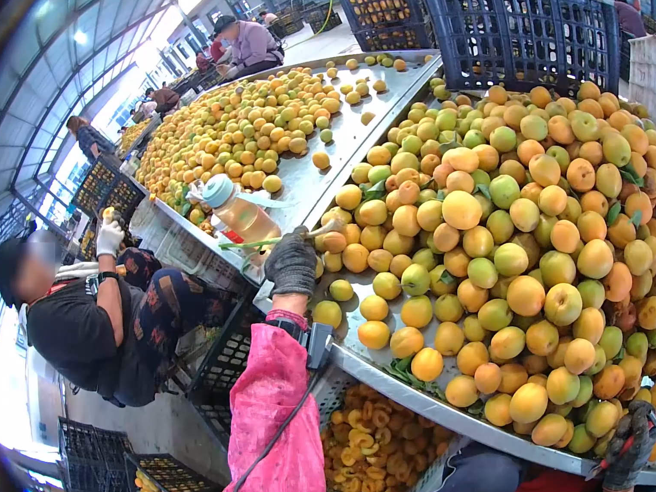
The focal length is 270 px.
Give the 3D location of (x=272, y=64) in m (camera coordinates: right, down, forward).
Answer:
(-0.514, -1.505, 1.799)

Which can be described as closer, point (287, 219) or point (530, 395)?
point (530, 395)

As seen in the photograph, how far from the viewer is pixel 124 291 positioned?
2.290 feet

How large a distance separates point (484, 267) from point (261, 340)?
0.299 meters

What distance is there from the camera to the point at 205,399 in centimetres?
67.1

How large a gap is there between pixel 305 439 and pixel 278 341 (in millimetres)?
126

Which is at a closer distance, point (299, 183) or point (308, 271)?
point (308, 271)

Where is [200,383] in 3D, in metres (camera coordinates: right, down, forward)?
(-0.416, 0.416, 0.681)

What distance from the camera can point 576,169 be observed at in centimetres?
23.9

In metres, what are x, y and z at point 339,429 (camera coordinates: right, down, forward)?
(0.017, 0.501, 0.603)

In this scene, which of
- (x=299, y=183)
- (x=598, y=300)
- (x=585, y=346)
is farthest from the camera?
(x=299, y=183)

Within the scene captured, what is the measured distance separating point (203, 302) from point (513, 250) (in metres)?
0.790

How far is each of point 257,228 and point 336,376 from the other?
386 millimetres

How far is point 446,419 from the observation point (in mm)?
262

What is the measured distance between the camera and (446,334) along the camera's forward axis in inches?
13.06

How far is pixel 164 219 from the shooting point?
1442 millimetres

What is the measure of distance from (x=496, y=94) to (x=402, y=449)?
0.878 metres

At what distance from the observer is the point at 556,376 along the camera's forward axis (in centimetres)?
19.3

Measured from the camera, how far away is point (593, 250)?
0.198 m

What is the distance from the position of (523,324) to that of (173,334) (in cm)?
89.1

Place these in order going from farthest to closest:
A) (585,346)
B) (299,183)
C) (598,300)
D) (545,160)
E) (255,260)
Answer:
(299,183), (255,260), (545,160), (598,300), (585,346)

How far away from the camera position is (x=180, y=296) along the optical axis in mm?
686

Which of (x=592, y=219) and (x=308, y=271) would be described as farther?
(x=308, y=271)
